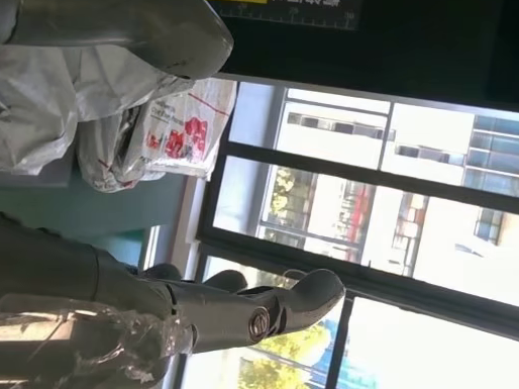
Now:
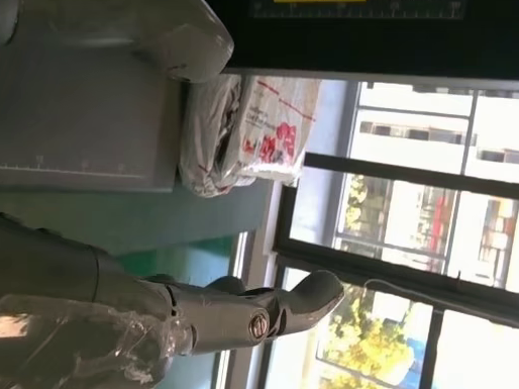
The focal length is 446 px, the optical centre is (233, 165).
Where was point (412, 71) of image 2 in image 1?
[310, 79]
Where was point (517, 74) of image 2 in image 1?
[404, 90]
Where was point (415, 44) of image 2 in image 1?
[311, 52]
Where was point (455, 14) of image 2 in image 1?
[349, 25]
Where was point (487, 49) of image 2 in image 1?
[376, 62]
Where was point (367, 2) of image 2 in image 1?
[267, 5]
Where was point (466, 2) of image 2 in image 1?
[360, 14]
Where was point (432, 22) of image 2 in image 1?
[328, 31]
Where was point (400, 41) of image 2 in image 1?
[297, 48]
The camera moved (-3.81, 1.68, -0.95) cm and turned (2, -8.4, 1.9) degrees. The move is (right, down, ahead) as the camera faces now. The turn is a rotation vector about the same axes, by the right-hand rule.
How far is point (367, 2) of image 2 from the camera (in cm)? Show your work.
Same point in image 1: (267, 5)
Lens distortion: small
Without the rotation = (267, 5) rotated by (-2, 8.4, -1.9) degrees = (328, 17)
Parallax in x = 328 − 367 = -39 px
Pixels from centre = 328 − 233 = 95 px
Depth = (focal length × move right − pixels from centre × move ahead) ÷ parallax = (446 × (-3.81) − 95 × (-0.95)) ÷ (-39) = (-1699.26 − (-90.25)) ÷ (-39) = -1609.01 ÷ (-39) = 41.3 cm
